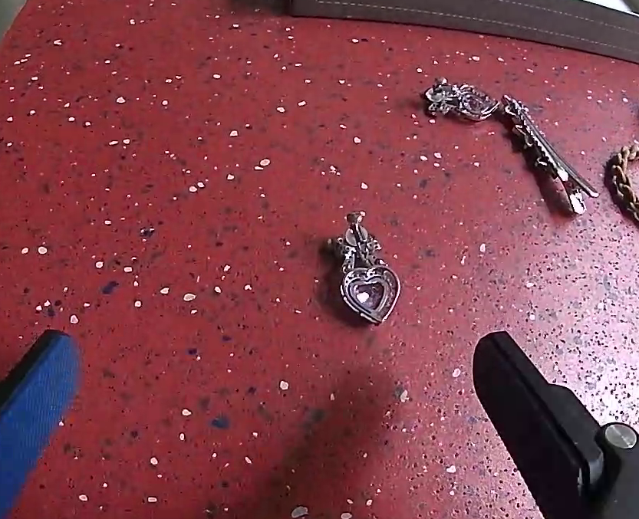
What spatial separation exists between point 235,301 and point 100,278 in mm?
46

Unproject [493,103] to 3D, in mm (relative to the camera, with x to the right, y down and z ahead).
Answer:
(80, -68, 196)

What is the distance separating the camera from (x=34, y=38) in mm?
197

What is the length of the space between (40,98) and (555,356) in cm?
23.7

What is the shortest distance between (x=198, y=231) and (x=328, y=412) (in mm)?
74

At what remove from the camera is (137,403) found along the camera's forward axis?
12.9cm

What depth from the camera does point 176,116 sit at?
18.0 cm

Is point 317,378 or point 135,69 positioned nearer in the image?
point 317,378

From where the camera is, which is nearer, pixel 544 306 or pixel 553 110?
pixel 544 306

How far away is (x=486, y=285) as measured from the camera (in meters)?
0.159

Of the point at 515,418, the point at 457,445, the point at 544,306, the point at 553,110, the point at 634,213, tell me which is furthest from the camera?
the point at 553,110

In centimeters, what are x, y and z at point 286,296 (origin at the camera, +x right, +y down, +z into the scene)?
(-1.0, 1.2, 15.0)

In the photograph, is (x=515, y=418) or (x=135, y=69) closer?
(x=515, y=418)

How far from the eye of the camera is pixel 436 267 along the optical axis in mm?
160

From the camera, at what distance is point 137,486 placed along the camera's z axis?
11.8cm

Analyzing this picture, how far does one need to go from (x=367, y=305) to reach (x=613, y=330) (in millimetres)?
100

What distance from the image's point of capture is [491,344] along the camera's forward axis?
10.7cm

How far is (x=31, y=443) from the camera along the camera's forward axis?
8.0cm

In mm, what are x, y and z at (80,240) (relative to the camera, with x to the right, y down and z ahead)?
(-84, -5, 151)

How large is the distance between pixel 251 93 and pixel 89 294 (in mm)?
106

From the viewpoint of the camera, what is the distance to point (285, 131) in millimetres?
181

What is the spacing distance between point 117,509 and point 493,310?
0.135 m

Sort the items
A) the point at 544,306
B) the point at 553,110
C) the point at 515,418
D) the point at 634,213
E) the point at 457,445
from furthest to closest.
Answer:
the point at 553,110, the point at 634,213, the point at 544,306, the point at 457,445, the point at 515,418
